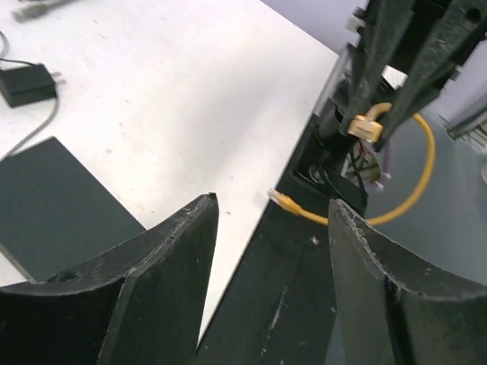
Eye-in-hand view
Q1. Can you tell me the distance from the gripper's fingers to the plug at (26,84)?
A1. roughly 395 mm

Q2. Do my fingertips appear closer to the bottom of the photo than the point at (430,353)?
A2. no

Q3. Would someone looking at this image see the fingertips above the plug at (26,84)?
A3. no

